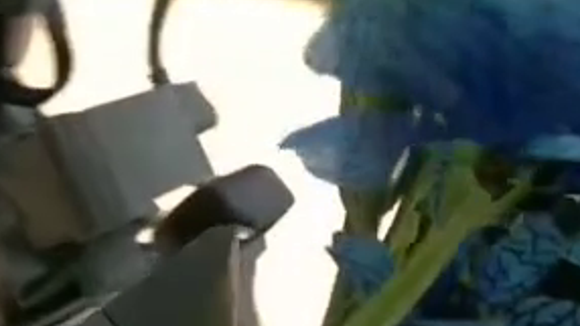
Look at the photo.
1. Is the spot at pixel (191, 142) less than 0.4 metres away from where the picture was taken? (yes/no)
Yes.
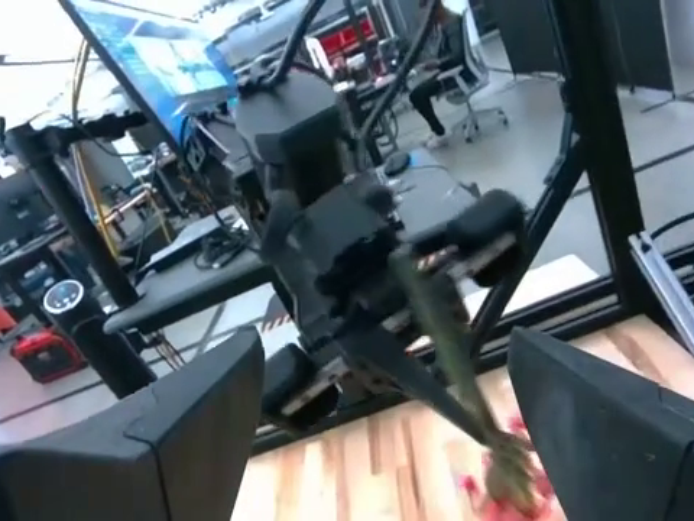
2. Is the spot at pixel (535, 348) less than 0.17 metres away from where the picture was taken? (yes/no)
Yes.
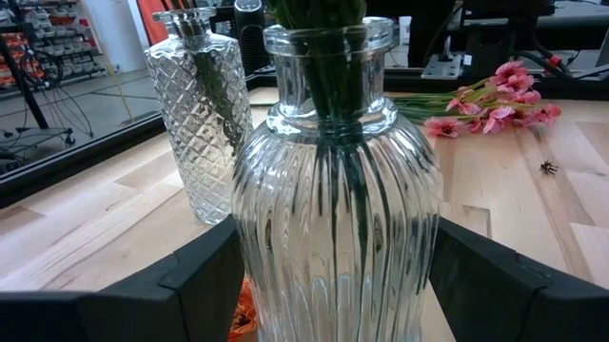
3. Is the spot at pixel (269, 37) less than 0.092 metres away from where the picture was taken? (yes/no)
Yes.
